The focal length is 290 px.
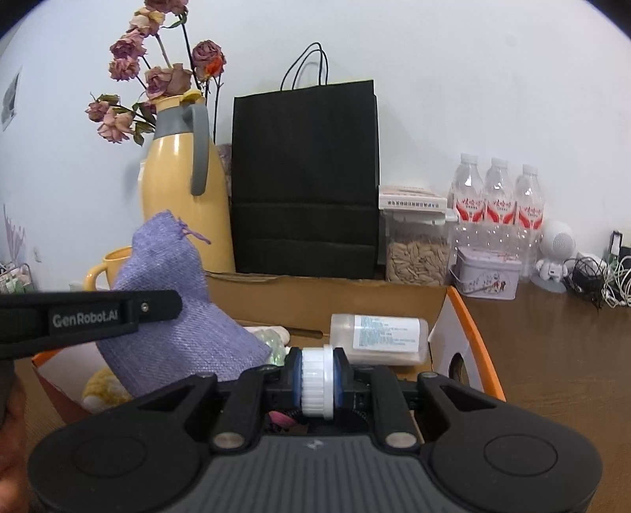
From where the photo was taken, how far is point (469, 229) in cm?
45.9

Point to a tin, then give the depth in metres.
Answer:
(484,276), 0.401 metres

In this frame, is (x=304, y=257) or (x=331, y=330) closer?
(x=331, y=330)

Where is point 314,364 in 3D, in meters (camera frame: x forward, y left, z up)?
(0.110, 0.001, -0.030)

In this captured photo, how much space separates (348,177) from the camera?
0.428m

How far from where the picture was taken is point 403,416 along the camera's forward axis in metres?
0.065

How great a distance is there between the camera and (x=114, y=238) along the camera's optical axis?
0.766 m

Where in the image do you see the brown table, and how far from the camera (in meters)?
(552, 355), 0.261 meters

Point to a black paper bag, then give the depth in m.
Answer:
(305, 178), 0.452 m

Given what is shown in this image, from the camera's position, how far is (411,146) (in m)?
0.484

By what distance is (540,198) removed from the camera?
40.4 centimetres

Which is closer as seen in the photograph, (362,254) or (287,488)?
(287,488)

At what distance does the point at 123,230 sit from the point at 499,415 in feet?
3.120

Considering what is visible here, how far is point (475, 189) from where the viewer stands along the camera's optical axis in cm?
45.0

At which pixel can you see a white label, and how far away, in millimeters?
[379, 334], 235 millimeters

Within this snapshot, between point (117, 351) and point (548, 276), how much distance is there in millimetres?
651

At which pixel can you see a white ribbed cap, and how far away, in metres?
[315, 381], 0.105 metres

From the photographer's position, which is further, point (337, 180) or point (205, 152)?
point (337, 180)

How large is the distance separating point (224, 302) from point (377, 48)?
53.2 cm

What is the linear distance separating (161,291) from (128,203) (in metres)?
0.751

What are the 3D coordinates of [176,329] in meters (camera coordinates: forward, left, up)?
(0.167, 0.087, -0.028)

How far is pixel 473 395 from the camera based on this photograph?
0.071 m
